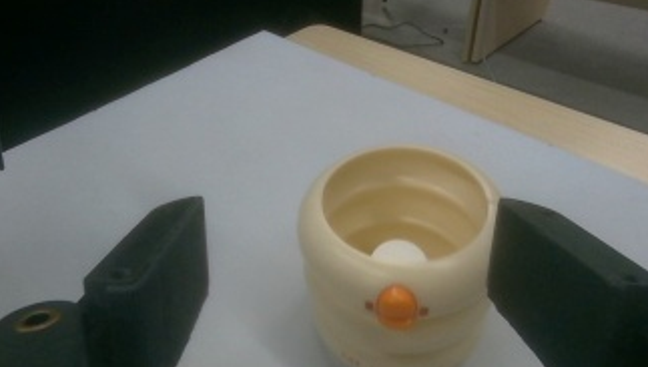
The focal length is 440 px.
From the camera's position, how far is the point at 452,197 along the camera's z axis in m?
0.244

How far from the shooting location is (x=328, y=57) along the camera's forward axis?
544mm

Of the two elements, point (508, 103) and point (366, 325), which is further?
point (508, 103)

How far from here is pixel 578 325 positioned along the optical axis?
2.89 inches

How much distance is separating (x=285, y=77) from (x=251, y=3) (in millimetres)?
540

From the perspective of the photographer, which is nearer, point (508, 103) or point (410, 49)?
point (508, 103)

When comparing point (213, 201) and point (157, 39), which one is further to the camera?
point (157, 39)

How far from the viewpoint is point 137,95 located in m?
0.508

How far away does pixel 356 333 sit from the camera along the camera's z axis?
0.215m

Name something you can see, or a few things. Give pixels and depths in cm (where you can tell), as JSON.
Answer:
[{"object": "orange button", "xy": [398, 303], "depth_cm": 18.2}, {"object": "white ball", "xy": [400, 251]}]

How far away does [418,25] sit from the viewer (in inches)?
88.44

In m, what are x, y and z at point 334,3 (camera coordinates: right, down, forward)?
(0.026, -0.480, 1.170)

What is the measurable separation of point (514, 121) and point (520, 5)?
1797mm

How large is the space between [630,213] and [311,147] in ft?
0.853

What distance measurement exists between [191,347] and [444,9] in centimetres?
243.4

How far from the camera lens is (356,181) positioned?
0.821ft

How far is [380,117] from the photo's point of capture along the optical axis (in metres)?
0.443

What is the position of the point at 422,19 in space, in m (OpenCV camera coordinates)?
(0.508, -0.852, 2.295)
